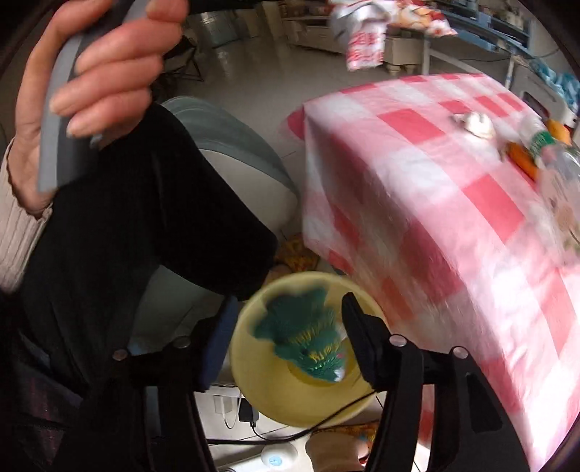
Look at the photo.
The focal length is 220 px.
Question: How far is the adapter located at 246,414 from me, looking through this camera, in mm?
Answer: About 396 mm.

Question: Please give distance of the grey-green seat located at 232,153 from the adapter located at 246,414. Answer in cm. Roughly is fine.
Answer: roughly 56 cm

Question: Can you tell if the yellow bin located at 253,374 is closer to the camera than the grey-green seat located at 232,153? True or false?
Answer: True

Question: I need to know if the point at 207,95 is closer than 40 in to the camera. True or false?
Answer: False

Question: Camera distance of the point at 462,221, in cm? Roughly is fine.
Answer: It's about 12 cm away.

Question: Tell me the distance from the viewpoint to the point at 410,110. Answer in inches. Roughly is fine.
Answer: Close to 7 in.

